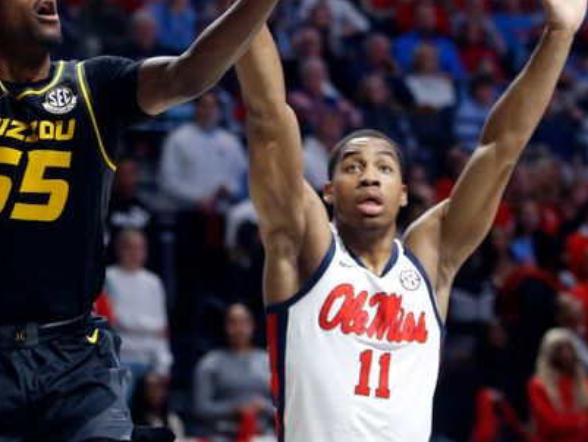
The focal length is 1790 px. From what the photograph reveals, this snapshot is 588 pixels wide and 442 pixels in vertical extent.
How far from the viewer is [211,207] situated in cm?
1342

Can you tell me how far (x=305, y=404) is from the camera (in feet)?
20.0

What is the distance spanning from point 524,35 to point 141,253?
7900 millimetres

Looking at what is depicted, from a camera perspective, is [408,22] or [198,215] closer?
[198,215]

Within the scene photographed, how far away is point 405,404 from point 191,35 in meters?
10.2

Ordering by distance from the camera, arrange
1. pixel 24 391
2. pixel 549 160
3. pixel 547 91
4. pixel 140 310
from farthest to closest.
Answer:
pixel 549 160 > pixel 140 310 > pixel 547 91 > pixel 24 391

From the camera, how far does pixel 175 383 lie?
13074 millimetres

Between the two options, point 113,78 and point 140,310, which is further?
point 140,310

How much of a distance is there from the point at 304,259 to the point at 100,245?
0.83 metres

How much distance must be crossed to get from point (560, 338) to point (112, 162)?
7.00m

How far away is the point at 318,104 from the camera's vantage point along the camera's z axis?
15242 millimetres

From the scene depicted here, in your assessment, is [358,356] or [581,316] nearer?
[358,356]

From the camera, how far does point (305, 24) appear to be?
16825 mm

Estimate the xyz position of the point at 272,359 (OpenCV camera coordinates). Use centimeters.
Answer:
(-8, 48, 626)

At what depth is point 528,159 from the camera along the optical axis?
51.6ft

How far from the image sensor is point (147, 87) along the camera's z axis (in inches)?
222

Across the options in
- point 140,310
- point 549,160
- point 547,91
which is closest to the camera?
point 547,91

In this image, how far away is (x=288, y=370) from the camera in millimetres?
6158

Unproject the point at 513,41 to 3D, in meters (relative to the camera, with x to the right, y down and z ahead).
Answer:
(2.28, -1.86, 18.70)

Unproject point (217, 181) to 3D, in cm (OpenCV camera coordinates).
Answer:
(-59, -31, 1382)

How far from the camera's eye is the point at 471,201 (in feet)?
21.2

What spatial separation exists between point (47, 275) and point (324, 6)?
38.5 ft

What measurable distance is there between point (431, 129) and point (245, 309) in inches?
178
